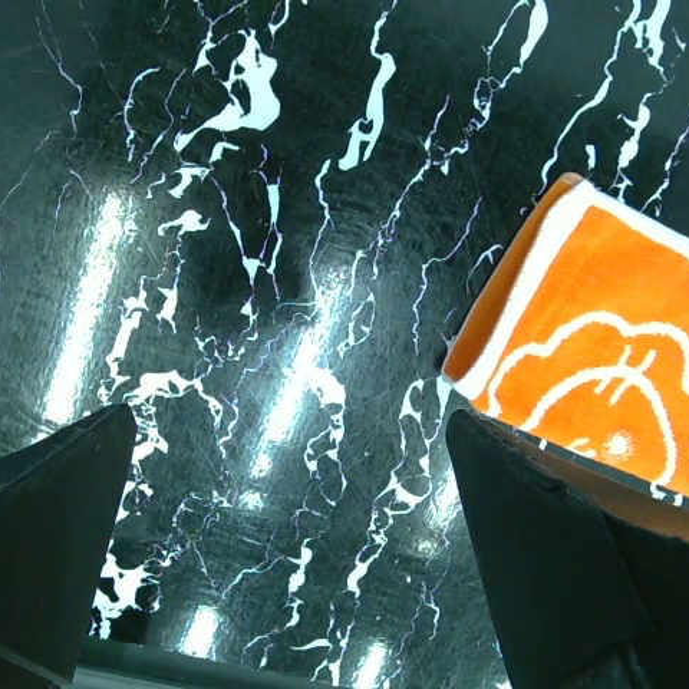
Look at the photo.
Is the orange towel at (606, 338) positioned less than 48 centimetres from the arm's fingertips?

yep

